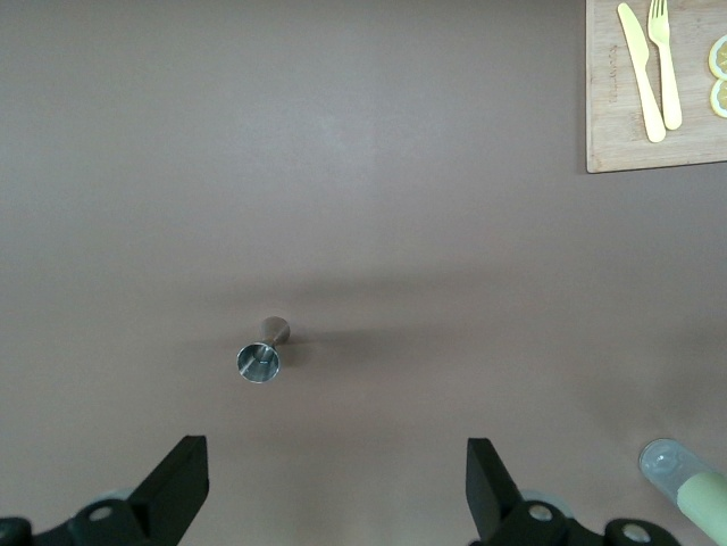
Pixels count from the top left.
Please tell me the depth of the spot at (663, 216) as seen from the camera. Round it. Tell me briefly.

60 cm, roughly.

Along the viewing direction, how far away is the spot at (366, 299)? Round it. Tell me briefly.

The camera is 60 cm from the spot at (366, 299).

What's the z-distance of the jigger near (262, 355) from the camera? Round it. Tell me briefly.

Its depth is about 51 cm.

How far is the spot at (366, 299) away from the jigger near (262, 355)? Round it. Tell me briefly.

approx 16 cm

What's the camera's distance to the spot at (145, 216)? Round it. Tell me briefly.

Depth: 57 cm.

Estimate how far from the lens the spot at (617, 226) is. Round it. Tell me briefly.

60 cm from the camera.

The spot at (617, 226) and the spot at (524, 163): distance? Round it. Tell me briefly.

roughly 16 cm

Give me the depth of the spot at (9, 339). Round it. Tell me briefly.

Roughly 59 cm from the viewpoint.

